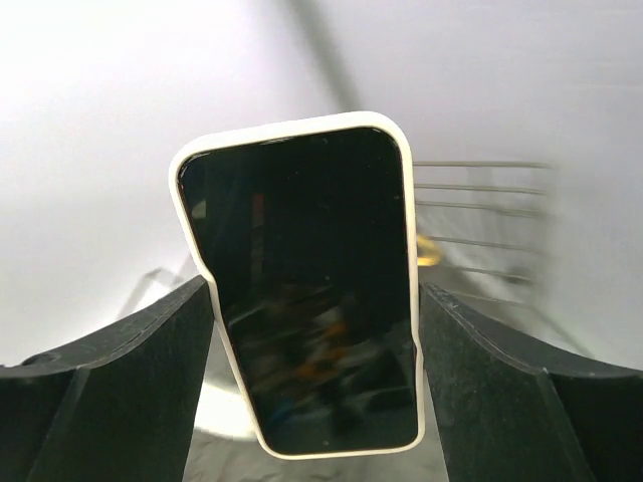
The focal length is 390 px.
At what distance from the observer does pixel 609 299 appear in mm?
400

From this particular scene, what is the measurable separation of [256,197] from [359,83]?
1.866ft

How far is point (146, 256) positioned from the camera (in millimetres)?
721

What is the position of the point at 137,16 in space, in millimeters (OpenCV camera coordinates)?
(-235, -284, 492)

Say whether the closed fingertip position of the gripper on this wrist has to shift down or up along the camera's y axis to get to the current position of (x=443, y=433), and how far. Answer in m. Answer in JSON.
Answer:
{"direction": "down", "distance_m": 0.038}

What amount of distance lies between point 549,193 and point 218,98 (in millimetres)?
472

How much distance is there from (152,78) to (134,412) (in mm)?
566

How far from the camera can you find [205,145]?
117 mm

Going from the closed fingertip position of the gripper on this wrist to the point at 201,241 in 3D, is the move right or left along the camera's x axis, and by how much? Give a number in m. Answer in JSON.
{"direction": "left", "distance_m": 0.038}

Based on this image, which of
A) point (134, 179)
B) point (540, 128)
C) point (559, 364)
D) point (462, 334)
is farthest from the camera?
point (134, 179)

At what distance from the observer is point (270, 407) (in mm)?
165

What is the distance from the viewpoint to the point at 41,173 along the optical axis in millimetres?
556

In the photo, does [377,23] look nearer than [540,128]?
No

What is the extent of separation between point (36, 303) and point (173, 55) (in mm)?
492

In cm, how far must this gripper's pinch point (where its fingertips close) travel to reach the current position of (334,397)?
4.9

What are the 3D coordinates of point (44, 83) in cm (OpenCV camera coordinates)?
(-35.4, -19.9, 49.4)

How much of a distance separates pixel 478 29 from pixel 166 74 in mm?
421

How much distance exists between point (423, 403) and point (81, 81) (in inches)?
22.43

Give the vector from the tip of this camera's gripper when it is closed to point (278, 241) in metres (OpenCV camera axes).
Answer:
(-0.012, -0.018, -0.017)

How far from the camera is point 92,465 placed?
0.237 feet

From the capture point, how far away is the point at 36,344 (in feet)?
2.416

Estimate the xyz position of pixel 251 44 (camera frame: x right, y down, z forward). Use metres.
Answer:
(-0.104, -0.287, 0.572)

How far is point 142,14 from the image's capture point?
493 mm

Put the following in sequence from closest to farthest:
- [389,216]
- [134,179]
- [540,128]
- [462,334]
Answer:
1. [462,334]
2. [389,216]
3. [540,128]
4. [134,179]

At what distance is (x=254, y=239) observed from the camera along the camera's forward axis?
0.132 m

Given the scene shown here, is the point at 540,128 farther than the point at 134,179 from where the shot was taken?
No
